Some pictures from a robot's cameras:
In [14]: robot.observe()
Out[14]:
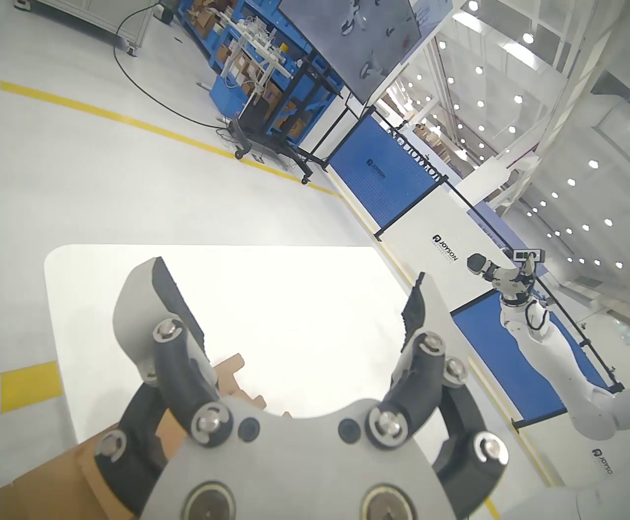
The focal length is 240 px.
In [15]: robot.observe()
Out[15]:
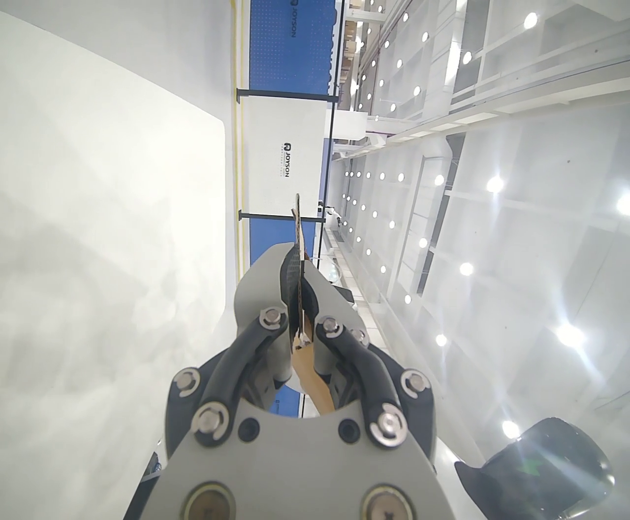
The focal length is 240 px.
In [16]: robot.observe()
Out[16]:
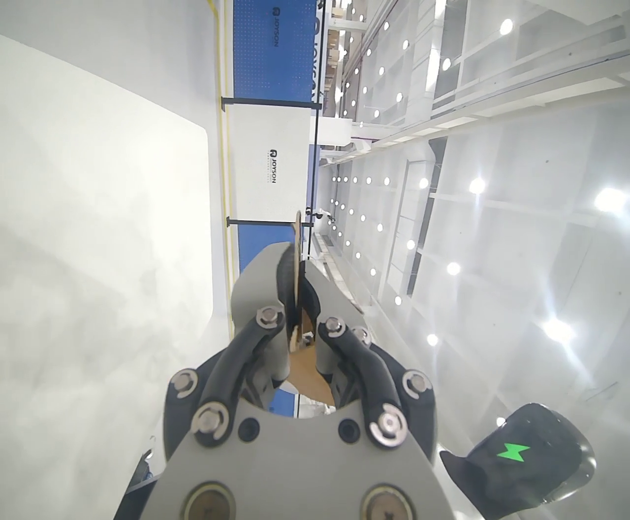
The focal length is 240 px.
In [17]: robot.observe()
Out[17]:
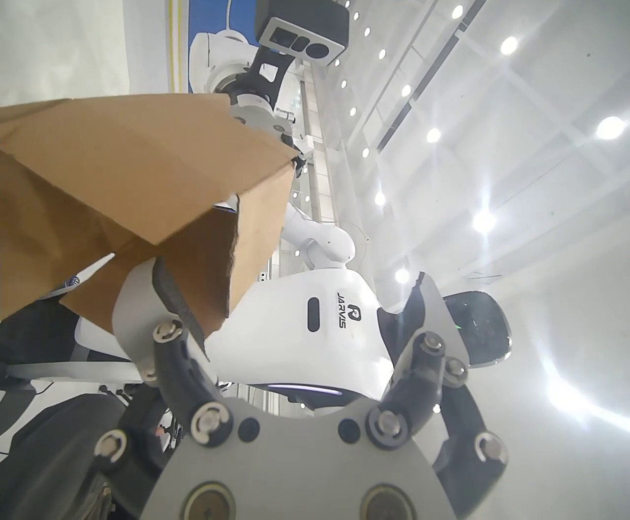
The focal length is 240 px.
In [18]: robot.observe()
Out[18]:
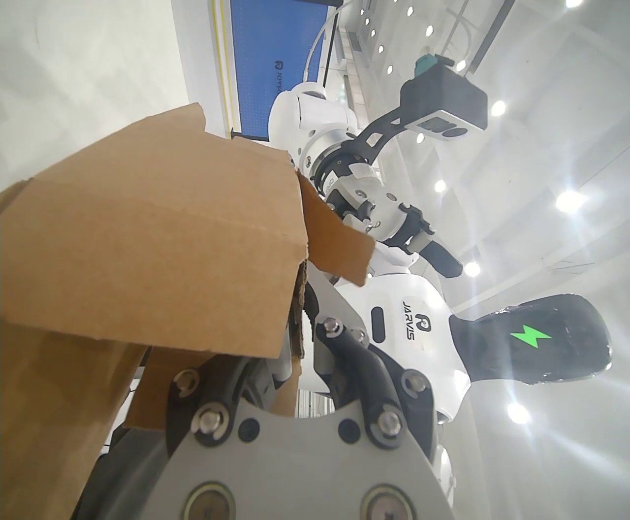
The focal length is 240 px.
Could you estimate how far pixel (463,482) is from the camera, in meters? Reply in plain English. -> It's roughly 3.31 meters from the lens.
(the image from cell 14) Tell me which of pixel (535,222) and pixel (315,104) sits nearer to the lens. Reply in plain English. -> It's pixel (315,104).
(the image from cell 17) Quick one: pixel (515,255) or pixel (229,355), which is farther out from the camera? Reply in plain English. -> That would be pixel (515,255).
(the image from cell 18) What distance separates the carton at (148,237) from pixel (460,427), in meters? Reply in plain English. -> Roughly 5.03 meters.
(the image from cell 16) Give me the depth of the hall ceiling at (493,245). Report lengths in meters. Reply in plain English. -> It's about 4.05 meters away.
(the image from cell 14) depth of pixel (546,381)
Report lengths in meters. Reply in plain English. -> It's 2.38 meters away.
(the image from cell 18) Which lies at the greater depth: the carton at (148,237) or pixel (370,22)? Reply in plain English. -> Looks like pixel (370,22).
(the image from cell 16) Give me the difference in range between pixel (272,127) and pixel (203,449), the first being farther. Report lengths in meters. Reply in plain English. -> That's about 2.74 meters.
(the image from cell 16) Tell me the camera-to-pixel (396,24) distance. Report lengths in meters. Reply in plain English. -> The camera is 5.49 meters from pixel (396,24).
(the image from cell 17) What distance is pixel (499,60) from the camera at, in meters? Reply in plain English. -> Maybe 3.29 meters.
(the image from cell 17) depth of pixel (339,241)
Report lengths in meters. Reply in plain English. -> Maybe 0.63 meters.
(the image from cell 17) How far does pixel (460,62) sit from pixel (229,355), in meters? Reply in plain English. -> Around 5.79 meters, point to point.
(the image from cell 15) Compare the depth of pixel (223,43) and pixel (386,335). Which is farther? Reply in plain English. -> The farther one is pixel (386,335).
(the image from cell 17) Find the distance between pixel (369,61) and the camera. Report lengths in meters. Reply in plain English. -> It's roughly 5.49 meters from the lens.
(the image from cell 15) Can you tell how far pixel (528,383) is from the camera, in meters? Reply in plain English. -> I'd estimate 3.34 meters.
